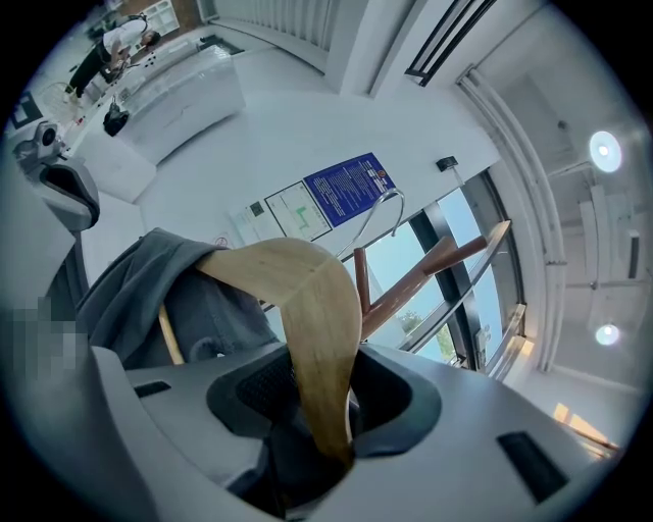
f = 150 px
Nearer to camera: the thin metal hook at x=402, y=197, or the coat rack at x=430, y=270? coat rack
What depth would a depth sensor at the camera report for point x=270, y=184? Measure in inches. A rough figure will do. 27
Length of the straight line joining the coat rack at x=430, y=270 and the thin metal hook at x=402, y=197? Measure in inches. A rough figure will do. 29
